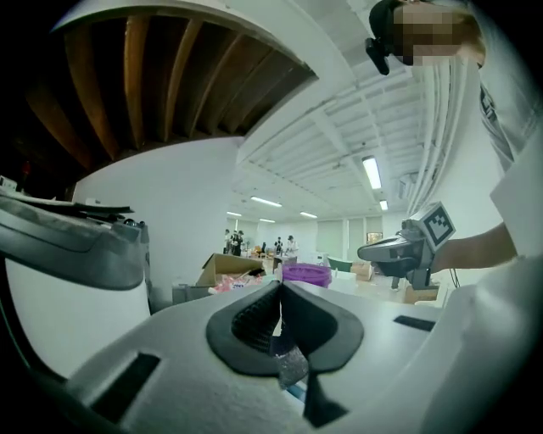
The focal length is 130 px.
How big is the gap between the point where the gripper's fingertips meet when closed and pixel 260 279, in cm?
46.7

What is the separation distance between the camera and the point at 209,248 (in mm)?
1372

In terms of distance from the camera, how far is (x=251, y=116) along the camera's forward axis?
54.13 inches

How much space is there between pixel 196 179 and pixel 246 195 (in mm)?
3109

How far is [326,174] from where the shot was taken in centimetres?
272.7

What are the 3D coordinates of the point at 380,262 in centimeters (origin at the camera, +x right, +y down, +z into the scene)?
(22.1, 9.6, 22.0)

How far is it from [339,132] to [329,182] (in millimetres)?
1641

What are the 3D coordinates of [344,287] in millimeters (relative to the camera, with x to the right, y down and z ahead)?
(1481, 1536, 2378)

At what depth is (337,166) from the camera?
6.163ft

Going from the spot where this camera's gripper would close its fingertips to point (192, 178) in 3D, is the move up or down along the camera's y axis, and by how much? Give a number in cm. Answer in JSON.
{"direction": "up", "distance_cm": 48.5}

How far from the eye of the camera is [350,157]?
1722 millimetres

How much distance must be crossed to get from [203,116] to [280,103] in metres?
0.829

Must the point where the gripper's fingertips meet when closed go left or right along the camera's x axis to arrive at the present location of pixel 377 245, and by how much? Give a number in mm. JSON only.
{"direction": "right", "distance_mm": 193}

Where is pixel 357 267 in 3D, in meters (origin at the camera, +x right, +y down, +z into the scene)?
(2.860, 1.779, 3.911)

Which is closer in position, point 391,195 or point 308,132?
point 308,132

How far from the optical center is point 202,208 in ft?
4.367

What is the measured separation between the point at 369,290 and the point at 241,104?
15.626 feet

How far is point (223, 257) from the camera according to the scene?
1027 mm

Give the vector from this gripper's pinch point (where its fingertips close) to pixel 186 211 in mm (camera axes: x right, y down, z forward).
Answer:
(-967, -114, 1088)

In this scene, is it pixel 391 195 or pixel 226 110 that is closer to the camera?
pixel 226 110

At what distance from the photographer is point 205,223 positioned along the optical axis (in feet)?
4.445

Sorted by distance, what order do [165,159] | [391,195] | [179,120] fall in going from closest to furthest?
1. [179,120]
2. [165,159]
3. [391,195]

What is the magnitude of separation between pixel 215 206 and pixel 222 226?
268 mm

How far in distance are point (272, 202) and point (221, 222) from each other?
9.359ft

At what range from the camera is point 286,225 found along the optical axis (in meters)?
6.204

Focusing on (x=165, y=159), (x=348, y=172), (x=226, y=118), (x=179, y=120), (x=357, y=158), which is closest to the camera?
(x=179, y=120)

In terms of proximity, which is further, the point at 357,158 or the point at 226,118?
the point at 357,158
